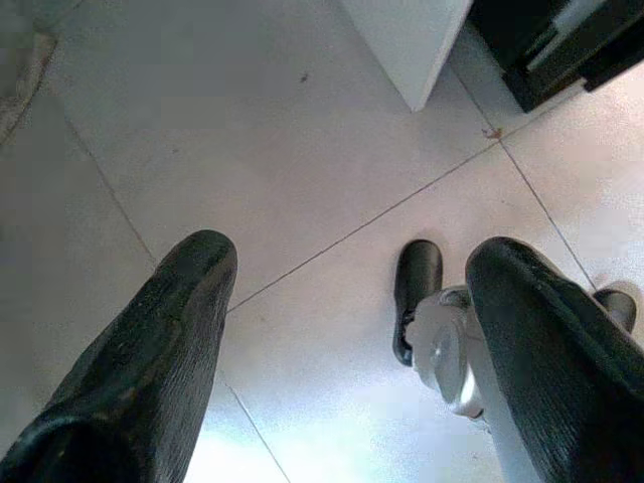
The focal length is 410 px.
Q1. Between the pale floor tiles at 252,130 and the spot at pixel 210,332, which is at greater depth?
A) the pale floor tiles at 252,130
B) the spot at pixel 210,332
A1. A

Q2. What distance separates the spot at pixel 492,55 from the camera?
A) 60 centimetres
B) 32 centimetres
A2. A

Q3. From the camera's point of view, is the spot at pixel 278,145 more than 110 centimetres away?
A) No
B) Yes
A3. A

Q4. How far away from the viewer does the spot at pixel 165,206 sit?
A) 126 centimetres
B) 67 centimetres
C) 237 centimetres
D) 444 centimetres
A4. B

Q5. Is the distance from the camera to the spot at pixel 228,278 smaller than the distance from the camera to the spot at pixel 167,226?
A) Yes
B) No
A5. A

